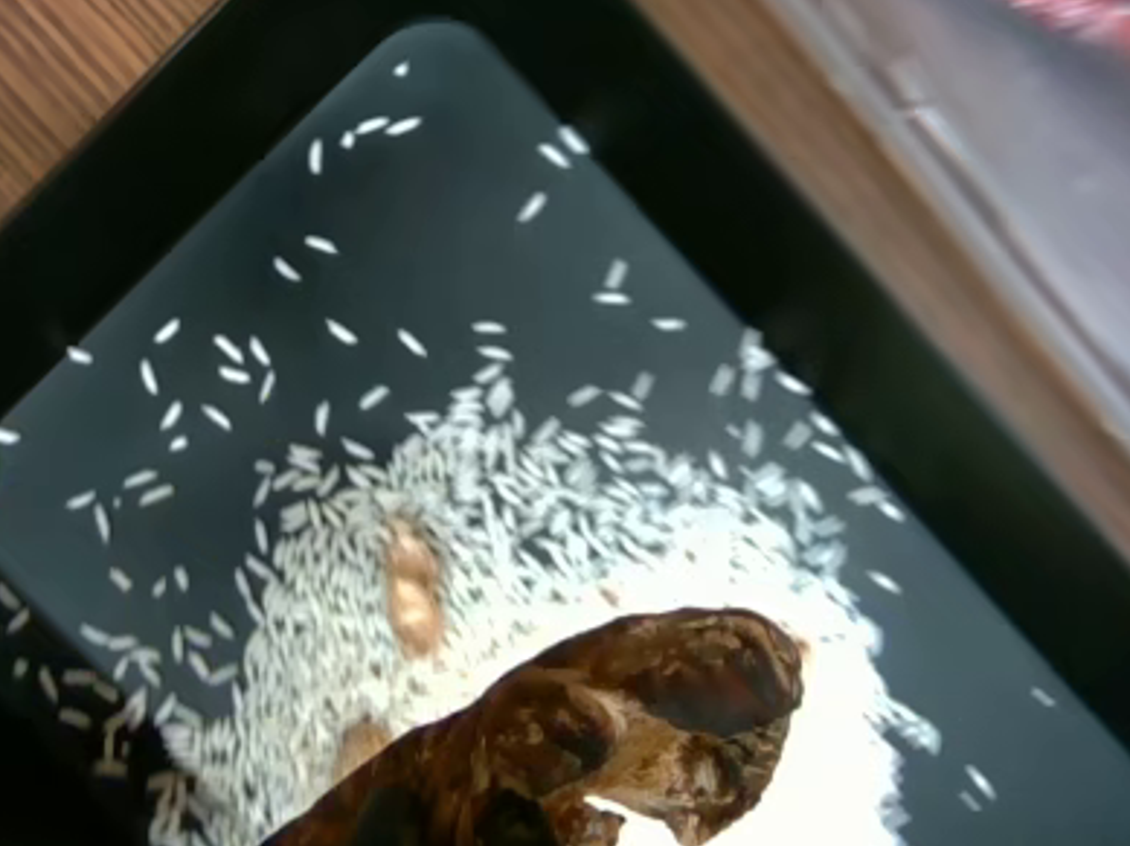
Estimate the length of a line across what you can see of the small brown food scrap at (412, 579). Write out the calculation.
True span: about 2.9 cm
Edges: (407, 517), (419, 656)
Span in pixels = sqrt((419 - 407)^2 + (656 - 517)^2) = 140 px
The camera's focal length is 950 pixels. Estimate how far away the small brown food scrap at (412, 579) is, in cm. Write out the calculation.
Depth = focal length * true span / span in pixels = 950 * 2.9 / 140 = 19.7 cm
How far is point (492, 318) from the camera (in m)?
0.19
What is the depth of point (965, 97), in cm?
18.5
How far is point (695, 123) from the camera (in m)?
0.16
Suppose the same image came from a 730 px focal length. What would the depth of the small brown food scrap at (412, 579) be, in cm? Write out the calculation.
Depth = focal length * true span / span in pixels = 730 * 2.9 / 140 = 15.1 cm
